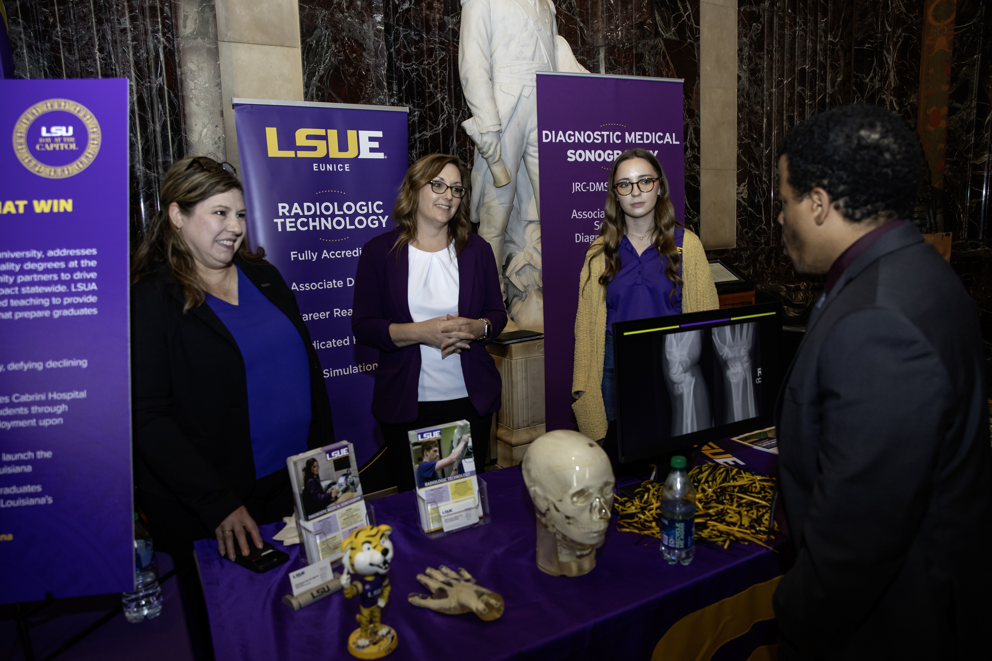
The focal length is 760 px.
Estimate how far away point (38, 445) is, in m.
1.273
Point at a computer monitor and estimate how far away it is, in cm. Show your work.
Location: (695, 377)
Opposite edges: (618, 414), (781, 337)
Size in the image = sqrt((781 - 618)^2 + (414 - 337)^2) = 180 px
Real size ≈ 39.7 cm
Distance from the camera = focal length * real size / size in the image = 760 * 39.7 / 180 = 167.6 cm
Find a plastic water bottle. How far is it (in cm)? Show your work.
Location: (678, 515)
Opposite edges: (676, 455), (679, 561)
Size in the image = sqrt((679 - 676)^2 + (561 - 455)^2) = 106 px
Real size ≈ 19.9 cm
Distance from the camera = focal length * real size / size in the image = 760 * 19.9 / 106 = 142.7 cm
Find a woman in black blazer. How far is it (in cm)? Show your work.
Location: (214, 372)
Opposite edges: (202, 157), (232, 559)
Size in the image = sqrt((232 - 202)^2 + (559 - 157)^2) = 403 px
Real size ≈ 89.0 cm
Distance from the camera = focal length * real size / size in the image = 760 * 89.0 / 403 = 167.8 cm
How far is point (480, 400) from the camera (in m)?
2.133
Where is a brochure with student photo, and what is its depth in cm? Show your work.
Location: (326, 498)
Opposite edges: (324, 559), (327, 445)
Size in the image = sqrt((327 - 324)^2 + (559 - 445)^2) = 114 px
Real size ≈ 21.2 cm
Distance from the camera = focal length * real size / size in the image = 760 * 21.2 / 114 = 141.3 cm
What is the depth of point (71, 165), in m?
1.282
